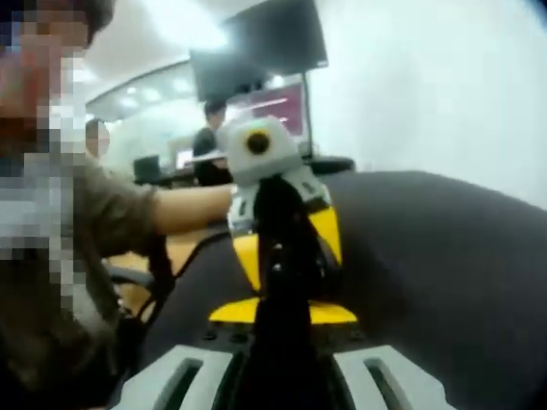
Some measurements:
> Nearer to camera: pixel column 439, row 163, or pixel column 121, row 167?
Pixel column 439, row 163.
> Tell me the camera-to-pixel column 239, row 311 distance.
~87 millimetres.
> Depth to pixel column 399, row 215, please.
~253 millimetres.
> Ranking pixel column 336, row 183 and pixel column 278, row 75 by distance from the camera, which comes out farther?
Pixel column 278, row 75.
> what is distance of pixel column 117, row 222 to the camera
~258 millimetres.
